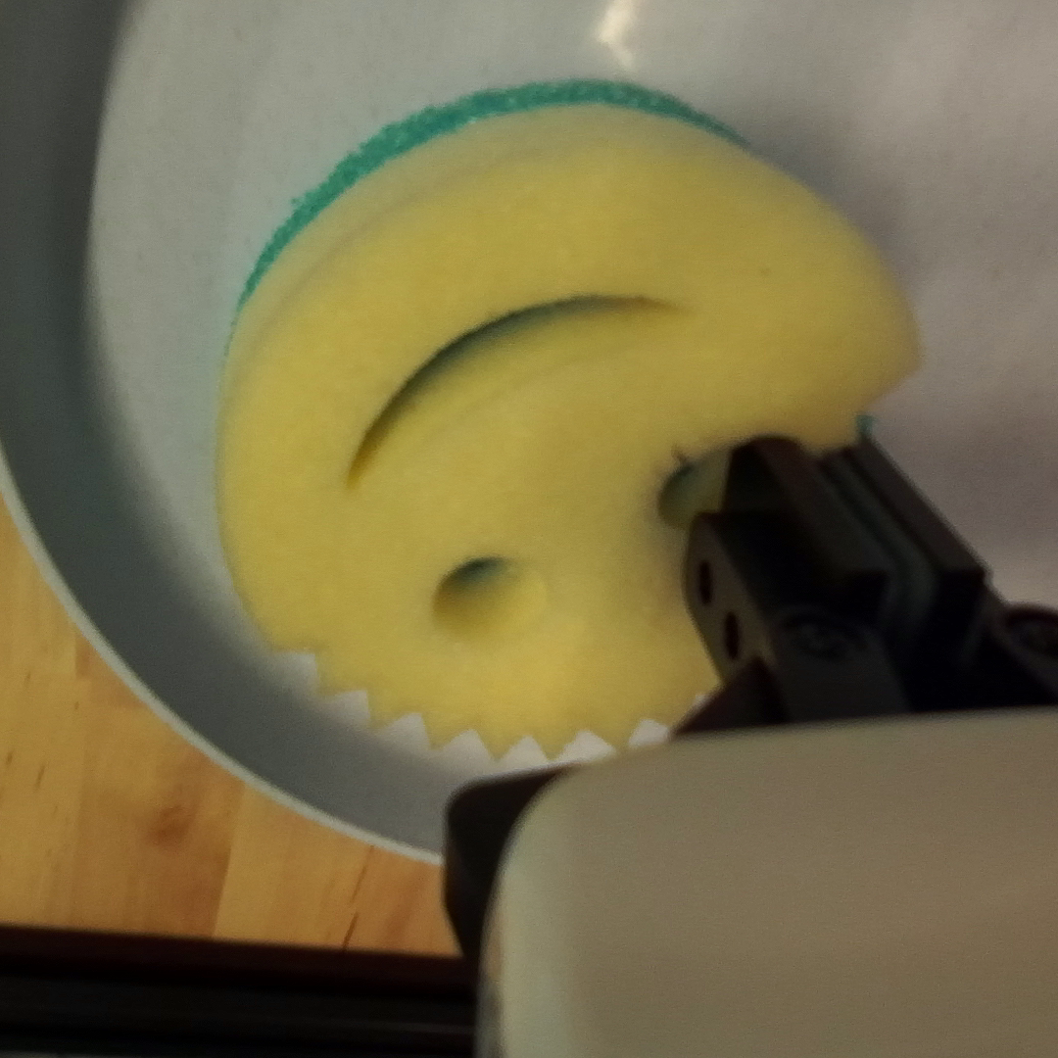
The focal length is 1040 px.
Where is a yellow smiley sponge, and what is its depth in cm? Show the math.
Pixel: (565, 303)
Endpoints: (349, 689), (708, 118)
Size in the image = √((708 - 349)² + (689 - 118)²) = 674 px
Actual size ≈ 9.6 cm
Depth = focal length × actual size / size in the image = 1040 × 9.6 / 674 = 14.8 cm
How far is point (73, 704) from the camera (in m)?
0.21
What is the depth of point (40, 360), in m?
0.16
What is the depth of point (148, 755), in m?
0.22
